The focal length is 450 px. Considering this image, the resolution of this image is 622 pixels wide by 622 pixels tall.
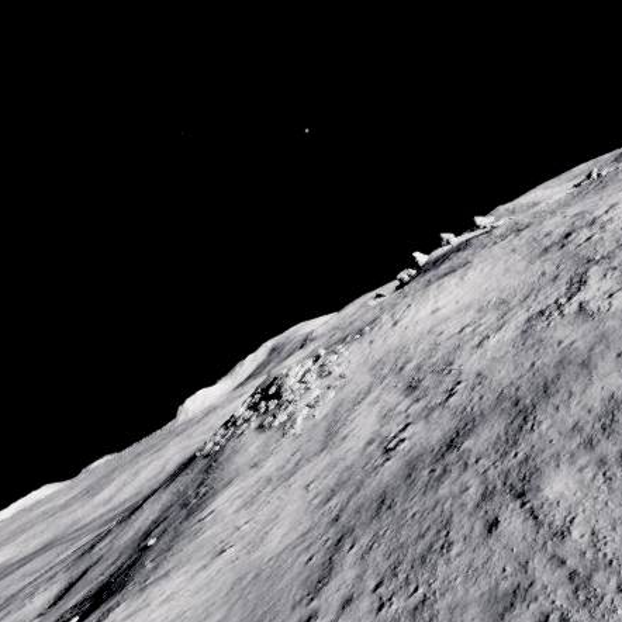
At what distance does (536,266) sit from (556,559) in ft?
73.4

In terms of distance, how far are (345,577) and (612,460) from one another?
7.26m

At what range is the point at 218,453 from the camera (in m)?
32.7

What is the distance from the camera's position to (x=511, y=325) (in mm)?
22568

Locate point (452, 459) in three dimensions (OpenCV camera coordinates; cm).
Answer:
(450, 490, 1489)

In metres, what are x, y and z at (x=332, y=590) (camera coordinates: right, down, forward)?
(0.56, 7.72, 11.97)

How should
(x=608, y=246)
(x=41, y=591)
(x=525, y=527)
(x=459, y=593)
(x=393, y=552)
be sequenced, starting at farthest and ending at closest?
(x=41, y=591), (x=608, y=246), (x=393, y=552), (x=525, y=527), (x=459, y=593)

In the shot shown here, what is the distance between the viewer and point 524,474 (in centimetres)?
1236

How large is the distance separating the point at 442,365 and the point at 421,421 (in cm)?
490

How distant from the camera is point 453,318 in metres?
27.9

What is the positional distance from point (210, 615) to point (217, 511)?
8484 millimetres

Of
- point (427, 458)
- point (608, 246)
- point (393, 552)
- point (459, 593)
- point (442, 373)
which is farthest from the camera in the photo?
point (608, 246)

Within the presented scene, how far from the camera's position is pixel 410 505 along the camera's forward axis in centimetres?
1373

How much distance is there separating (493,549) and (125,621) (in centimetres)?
1433

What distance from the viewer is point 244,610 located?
1323 cm

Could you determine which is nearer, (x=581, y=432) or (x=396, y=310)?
(x=581, y=432)

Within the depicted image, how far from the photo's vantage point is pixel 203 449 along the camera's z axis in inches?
1496

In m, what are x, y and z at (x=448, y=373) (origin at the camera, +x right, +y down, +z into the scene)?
(6.25, 3.06, 21.66)

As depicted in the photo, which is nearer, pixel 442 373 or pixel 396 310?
pixel 442 373

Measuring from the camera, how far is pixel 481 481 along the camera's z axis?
13.0 metres

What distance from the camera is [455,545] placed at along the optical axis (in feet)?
36.7

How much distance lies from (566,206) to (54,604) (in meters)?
56.5

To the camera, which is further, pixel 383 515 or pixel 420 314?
pixel 420 314
